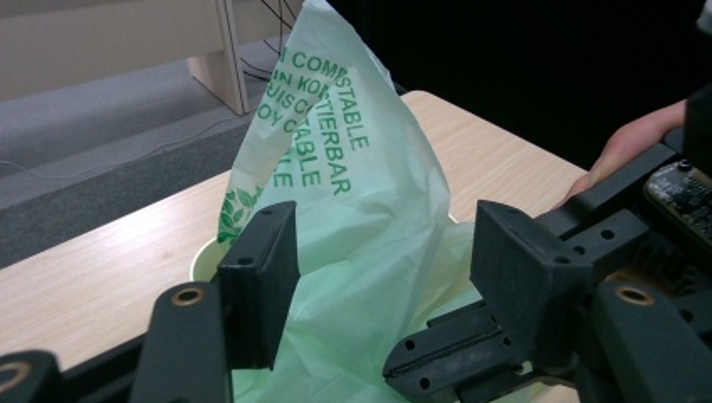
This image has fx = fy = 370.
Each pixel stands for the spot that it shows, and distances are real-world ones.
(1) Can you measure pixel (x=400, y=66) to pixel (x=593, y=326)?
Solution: It's about 160.8 centimetres.
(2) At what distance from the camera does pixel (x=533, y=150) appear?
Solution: Close to 54.7 centimetres.
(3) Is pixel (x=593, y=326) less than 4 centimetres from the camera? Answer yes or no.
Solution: No
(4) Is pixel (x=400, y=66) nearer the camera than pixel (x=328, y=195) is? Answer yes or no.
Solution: No
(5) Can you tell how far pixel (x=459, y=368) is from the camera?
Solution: 10.5 centimetres, roughly.
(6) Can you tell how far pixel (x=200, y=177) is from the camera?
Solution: It's 143.9 centimetres away.
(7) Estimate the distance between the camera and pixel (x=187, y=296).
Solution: Around 6.8 centimetres.
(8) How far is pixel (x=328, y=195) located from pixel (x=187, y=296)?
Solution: The distance is about 9.3 centimetres.
